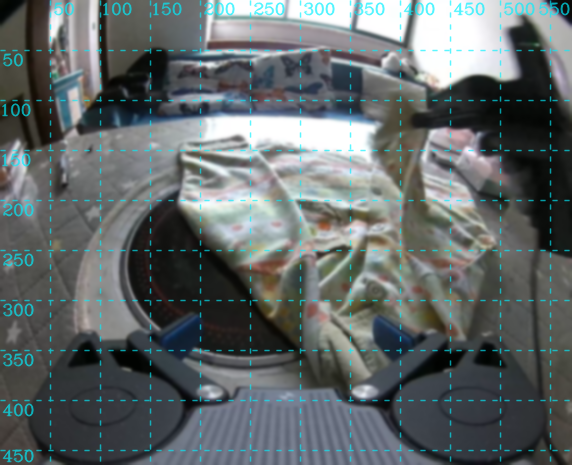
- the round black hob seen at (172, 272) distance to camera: 207 mm
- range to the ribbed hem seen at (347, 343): 143 mm
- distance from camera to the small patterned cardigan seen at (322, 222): 266 mm
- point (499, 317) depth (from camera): 199 mm
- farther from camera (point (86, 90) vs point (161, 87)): point (86, 90)
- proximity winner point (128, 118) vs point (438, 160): point (438, 160)
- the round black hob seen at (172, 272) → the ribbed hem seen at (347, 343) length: 149 mm
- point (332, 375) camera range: 137 mm
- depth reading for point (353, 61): 1837 mm
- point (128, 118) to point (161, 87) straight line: 434 mm
